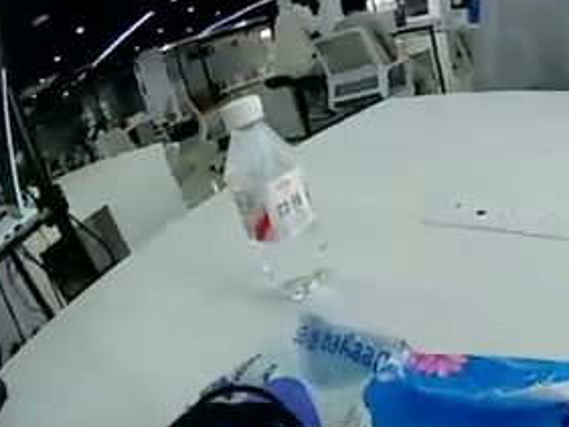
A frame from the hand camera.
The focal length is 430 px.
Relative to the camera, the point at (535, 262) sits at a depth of 31 centimeters.
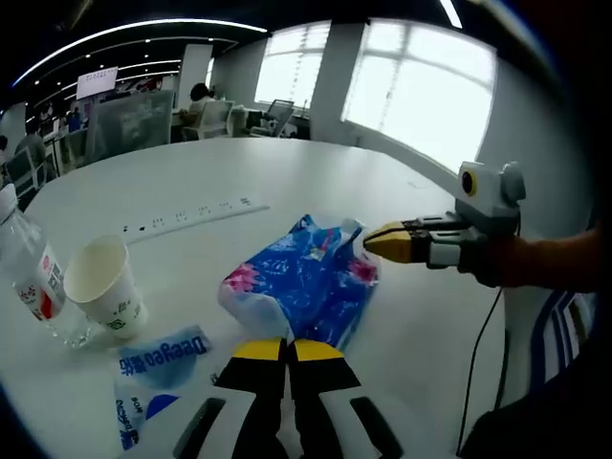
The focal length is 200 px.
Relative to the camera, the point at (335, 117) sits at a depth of 221 centimeters.
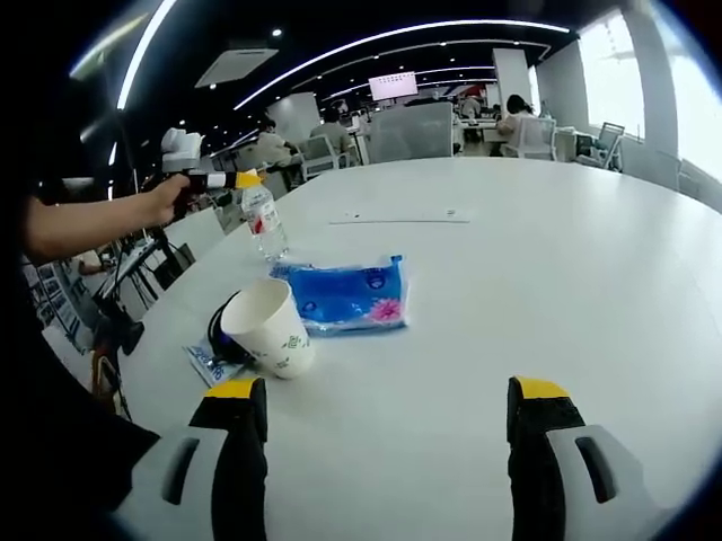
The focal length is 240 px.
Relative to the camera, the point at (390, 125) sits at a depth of 98 centimeters.
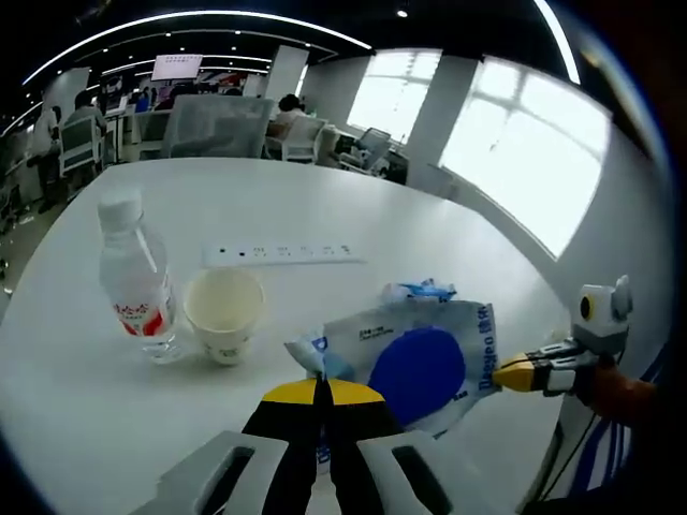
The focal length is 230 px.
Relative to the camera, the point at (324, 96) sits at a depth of 371 centimeters.
